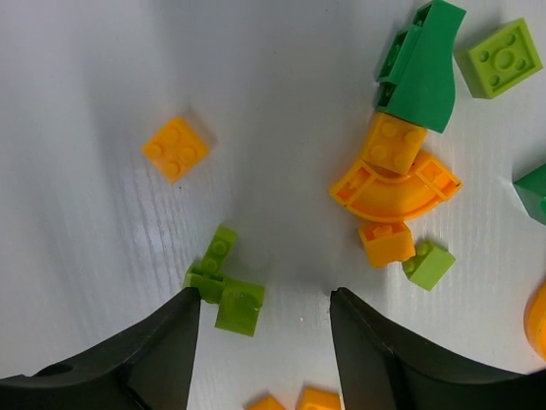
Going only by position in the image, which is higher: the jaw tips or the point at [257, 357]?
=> the jaw tips
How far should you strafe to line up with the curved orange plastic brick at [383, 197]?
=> 4.2 cm right
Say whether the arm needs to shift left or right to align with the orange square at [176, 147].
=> left
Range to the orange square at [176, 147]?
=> approximately 13.0 cm
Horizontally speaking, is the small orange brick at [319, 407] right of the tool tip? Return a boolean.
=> true
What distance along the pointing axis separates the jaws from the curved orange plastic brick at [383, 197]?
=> approximately 1.7 cm
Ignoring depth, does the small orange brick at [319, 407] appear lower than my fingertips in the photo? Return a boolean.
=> true
